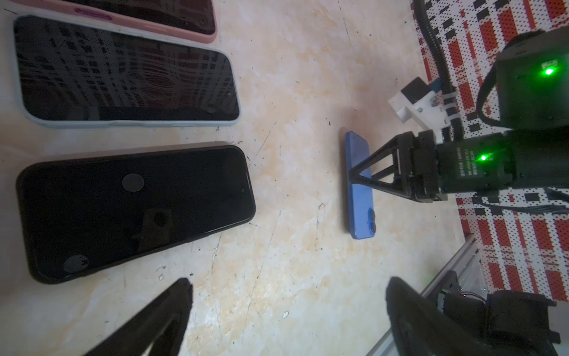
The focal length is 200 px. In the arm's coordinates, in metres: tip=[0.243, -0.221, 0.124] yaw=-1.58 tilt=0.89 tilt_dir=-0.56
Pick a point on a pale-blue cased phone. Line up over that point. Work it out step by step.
Pale-blue cased phone: pixel (123, 83)
Going straight down, the gripper lands at: (219, 262)
Offset right in the picture ≈ -0.090 m
Offset up in the picture ≈ 0.132 m
Picture right, in the arm's axes = (cos(yaw), sin(yaw)) = (cos(-1.58), sin(-1.58)) = (-0.009, -1.000)
Picture up, in the arm's axes = (-sin(yaw), cos(yaw)) = (1.000, -0.009)
Move = offset right * picture right + offset up * picture up = -0.090 * (-0.009, -1.000) + 0.132 * (1.000, -0.009) = (0.133, 0.089) m
Goal = tip + move = (0.243, -0.221) + (0.133, 0.089) = (0.376, -0.132) m
Distance to move = sqrt(0.133^2 + 0.089^2) = 0.160 m
Lined up already (within 0.02 m)? 0.160 >= 0.02, so no
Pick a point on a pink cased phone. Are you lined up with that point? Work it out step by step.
Pink cased phone: pixel (154, 15)
Going straight down, the gripper lands at: (219, 262)
Offset right in the picture ≈ -0.080 m
Offset up in the picture ≈ 0.201 m
Picture right, in the arm's axes = (cos(yaw), sin(yaw)) = (cos(-1.58), sin(-1.58)) = (-0.009, -1.000)
Picture up, in the arm's axes = (-sin(yaw), cos(yaw)) = (1.000, -0.009)
Move = offset right * picture right + offset up * picture up = -0.080 * (-0.009, -1.000) + 0.201 * (1.000, -0.009) = (0.202, 0.078) m
Goal = tip + move = (0.243, -0.221) + (0.202, 0.078) = (0.445, -0.143) m
Distance to move = sqrt(0.202^2 + 0.078^2) = 0.217 m
Lined up (within 0.02 m)? 0.217 >= 0.02, so no
